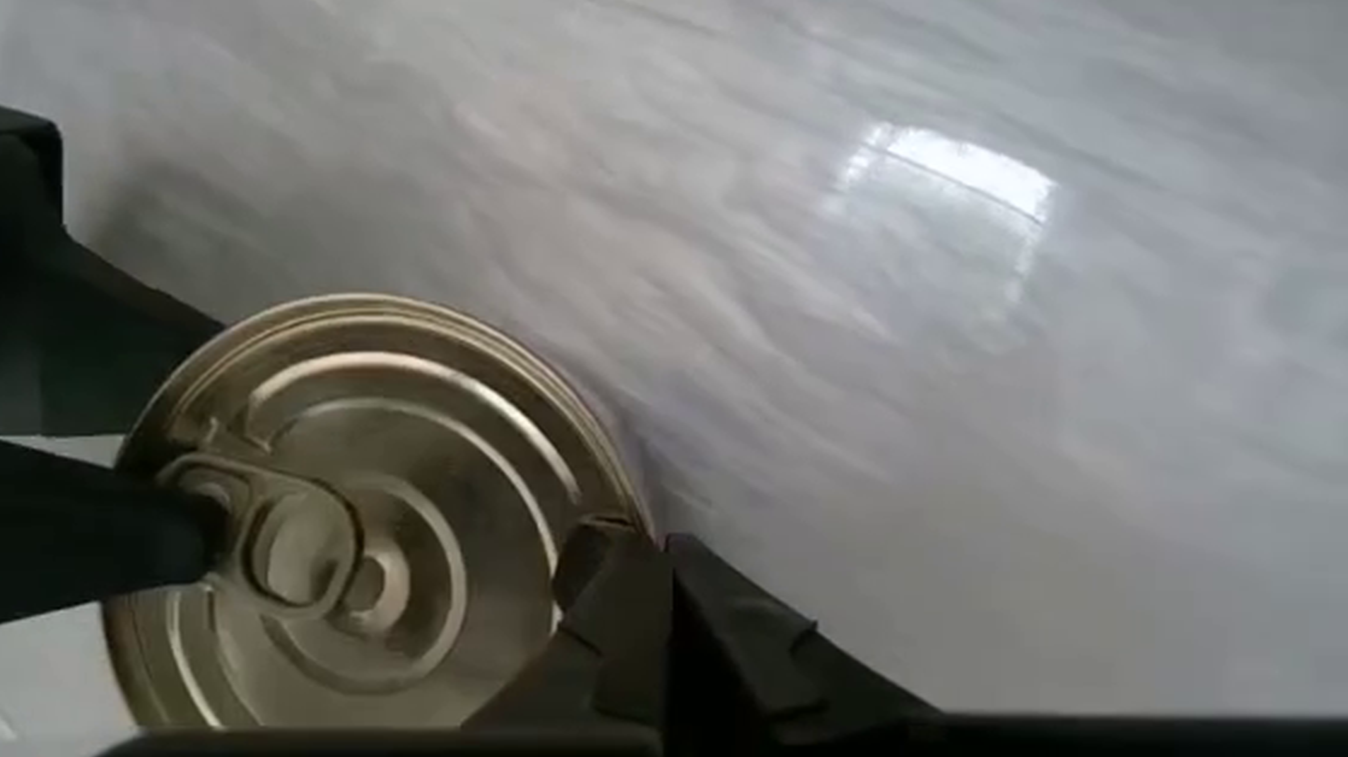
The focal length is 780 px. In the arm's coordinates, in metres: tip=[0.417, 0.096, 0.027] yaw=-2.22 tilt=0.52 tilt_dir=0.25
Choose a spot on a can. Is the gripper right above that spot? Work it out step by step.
Can: at (379, 398)
Where the gripper would land: (708, 534)
Error right in the image: about -0.041 m
Error up in the image: about 0.023 m
Image right, in the arm's axes = (cos(yaw), sin(yaw)) = (cos(-2.22), sin(-2.22)) = (-0.605, -0.797)
Image up, in the arm's axes = (-sin(yaw), cos(yaw)) = (0.797, -0.605)
Move = error right * image right + error up * image up = -0.041 * (-0.605, -0.797) + 0.023 * (0.797, -0.605) = (0.043, 0.019) m
Goal = tip + move = (0.417, 0.096) + (0.043, 0.019) = (0.460, 0.115) m
Distance to move = sqrt(0.043^2 + 0.019^2) = 0.047 m
Lined up (within 0.02 m)? 0.047 >= 0.02, so no
